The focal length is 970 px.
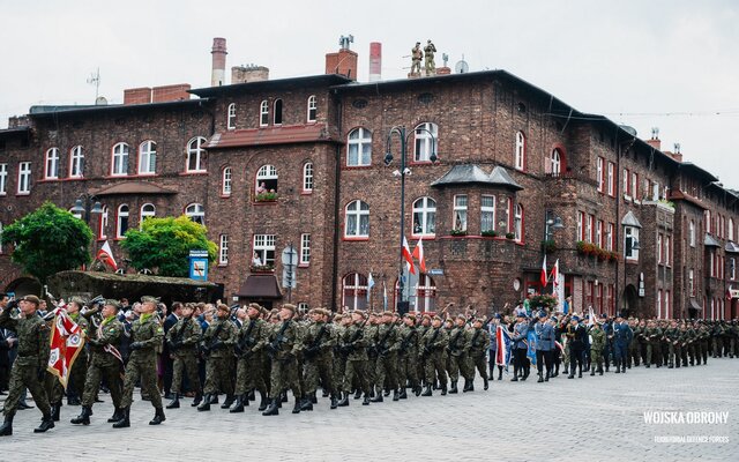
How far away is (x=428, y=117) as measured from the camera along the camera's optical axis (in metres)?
41.6

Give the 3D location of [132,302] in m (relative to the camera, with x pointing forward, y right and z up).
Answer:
(30.05, -7.35, -2.20)

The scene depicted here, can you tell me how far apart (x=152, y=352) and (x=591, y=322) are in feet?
64.5

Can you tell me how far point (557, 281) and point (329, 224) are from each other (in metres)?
10.2

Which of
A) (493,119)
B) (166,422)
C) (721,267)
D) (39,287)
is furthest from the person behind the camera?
(721,267)

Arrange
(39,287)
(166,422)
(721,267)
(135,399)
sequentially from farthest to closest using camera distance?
(721,267), (39,287), (135,399), (166,422)

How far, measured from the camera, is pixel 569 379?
1110 inches

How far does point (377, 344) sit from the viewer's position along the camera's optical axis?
20.4 metres

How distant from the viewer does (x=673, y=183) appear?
61688 mm

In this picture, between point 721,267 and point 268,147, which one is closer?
point 268,147

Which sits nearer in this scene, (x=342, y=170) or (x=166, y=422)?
(x=166, y=422)

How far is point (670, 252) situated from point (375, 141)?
23.5 m

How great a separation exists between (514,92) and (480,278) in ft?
28.4

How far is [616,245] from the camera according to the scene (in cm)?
5059

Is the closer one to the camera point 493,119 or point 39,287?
point 493,119

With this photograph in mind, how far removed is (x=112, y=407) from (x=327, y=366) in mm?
4034

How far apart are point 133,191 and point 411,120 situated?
1487 cm

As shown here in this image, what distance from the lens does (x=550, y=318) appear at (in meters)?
27.8

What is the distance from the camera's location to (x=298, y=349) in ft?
56.5

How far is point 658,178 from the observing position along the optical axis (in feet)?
193

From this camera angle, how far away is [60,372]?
48.2ft

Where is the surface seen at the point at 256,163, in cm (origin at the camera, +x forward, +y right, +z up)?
(4441, -516, 309)

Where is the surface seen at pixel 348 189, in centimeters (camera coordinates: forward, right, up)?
(4319, -95, 183)
